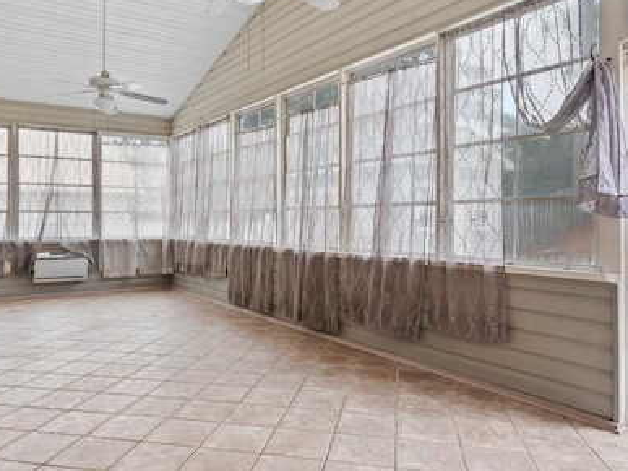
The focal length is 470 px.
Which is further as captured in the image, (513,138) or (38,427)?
(513,138)

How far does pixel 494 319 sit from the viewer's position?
3.36 metres

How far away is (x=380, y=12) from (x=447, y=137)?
57.5 inches

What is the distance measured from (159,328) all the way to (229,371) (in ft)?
5.81

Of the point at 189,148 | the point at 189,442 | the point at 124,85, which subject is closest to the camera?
the point at 189,442

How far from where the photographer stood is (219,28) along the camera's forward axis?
20.7 ft

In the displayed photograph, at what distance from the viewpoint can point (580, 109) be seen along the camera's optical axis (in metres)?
2.86

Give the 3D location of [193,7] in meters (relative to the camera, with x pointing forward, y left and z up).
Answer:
(5.87, 1.52, 2.86)

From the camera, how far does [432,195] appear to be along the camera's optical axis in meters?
3.75

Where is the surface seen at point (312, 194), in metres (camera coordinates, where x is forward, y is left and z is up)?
(4.93, 0.03, 0.43)

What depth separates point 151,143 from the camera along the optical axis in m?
8.30

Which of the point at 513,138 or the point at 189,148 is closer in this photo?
the point at 513,138

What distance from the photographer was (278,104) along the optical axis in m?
5.60

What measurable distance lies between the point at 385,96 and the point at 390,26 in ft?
2.00

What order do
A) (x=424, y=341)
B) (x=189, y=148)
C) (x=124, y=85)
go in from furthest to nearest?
(x=189, y=148)
(x=124, y=85)
(x=424, y=341)

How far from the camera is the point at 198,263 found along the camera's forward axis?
23.4ft

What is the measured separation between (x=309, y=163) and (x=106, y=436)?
321cm

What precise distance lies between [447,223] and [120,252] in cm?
606

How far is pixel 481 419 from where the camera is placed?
2.93 metres

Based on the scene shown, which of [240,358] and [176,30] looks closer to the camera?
[240,358]

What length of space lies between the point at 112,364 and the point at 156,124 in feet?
18.1

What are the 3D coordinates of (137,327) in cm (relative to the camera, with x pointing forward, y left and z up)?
(531, 202, -104)

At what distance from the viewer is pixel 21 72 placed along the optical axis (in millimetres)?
6527
